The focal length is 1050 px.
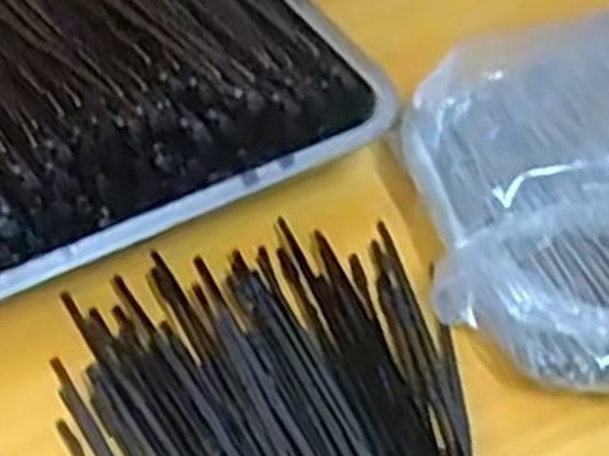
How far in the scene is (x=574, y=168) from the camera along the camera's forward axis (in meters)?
0.524

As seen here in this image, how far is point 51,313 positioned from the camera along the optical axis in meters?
0.484

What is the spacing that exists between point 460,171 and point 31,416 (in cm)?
23.6

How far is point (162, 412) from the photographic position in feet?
1.463

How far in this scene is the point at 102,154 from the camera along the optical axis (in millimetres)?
478

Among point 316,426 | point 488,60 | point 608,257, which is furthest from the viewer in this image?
point 488,60

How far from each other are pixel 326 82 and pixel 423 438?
0.181m

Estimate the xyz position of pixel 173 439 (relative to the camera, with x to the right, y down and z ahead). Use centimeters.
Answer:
(-5.5, 9.0, 43.8)

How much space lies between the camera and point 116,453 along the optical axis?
441mm

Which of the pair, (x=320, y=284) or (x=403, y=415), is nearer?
(x=403, y=415)

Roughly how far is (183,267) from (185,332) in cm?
4.2

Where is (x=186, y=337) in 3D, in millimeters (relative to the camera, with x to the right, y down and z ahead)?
(-54, 50, 475)

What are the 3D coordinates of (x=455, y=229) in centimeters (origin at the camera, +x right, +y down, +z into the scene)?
(7.1, 0.1, 50.8)

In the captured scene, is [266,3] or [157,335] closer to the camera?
[157,335]

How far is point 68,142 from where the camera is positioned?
474 millimetres

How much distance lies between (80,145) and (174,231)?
74 mm

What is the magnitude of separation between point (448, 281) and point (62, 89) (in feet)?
0.669

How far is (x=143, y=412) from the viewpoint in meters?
0.447

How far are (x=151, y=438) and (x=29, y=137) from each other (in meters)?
0.148

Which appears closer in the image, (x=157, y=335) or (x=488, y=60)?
(x=157, y=335)

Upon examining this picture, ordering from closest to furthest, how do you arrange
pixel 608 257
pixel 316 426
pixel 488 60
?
pixel 316 426 → pixel 608 257 → pixel 488 60

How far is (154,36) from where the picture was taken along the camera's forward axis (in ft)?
1.736

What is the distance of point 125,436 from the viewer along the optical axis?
1.456ft
